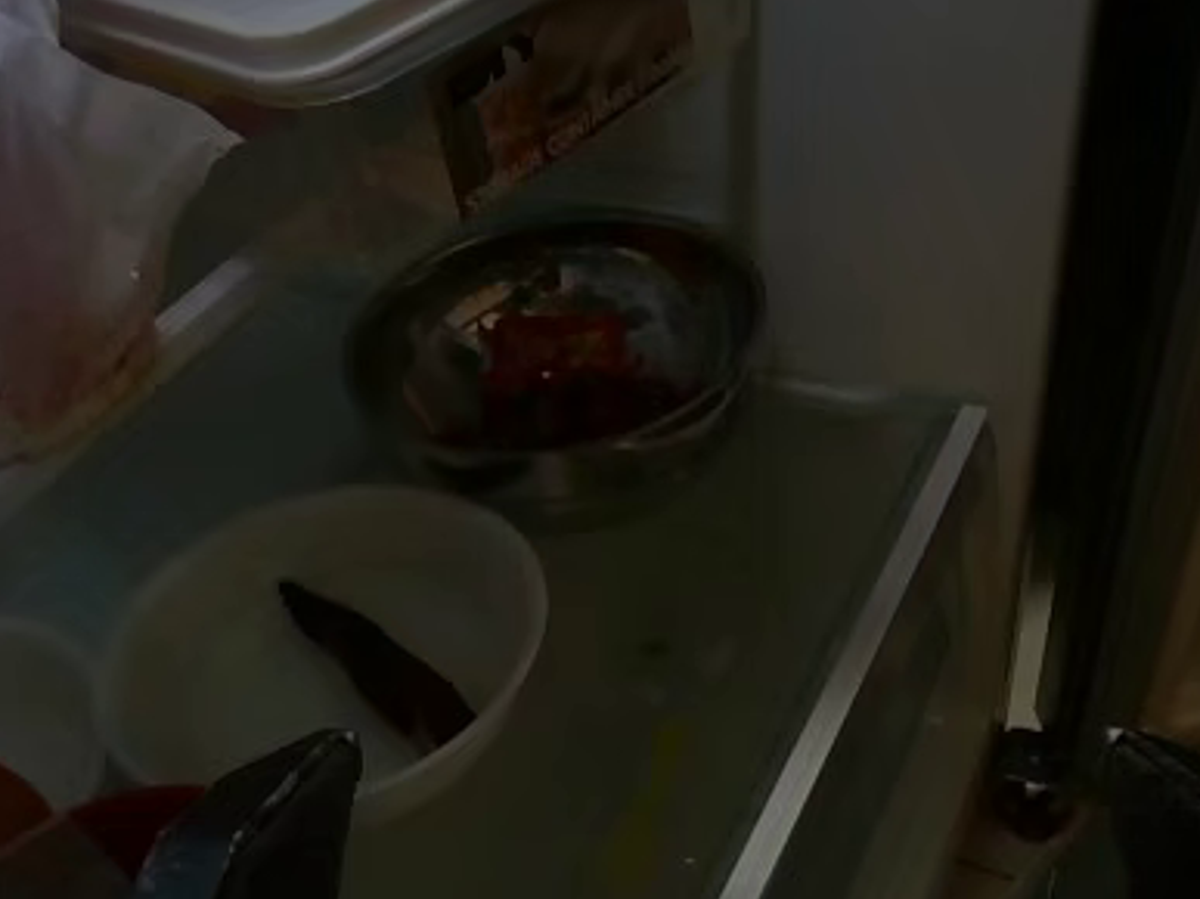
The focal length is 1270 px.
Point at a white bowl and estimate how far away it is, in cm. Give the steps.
Location: (212, 680)
Endpoints: (130, 606), (520, 682)
Span in pixels = √((520 − 130)² + (682 − 606)²) = 397 px
Actual span ≈ 14.9 cm
Depth = focal length × actual span / span in pixels = 1270 × 14.9 / 397 = 47.7 cm
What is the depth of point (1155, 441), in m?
0.548
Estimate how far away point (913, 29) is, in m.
0.467
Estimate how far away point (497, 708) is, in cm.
41.3
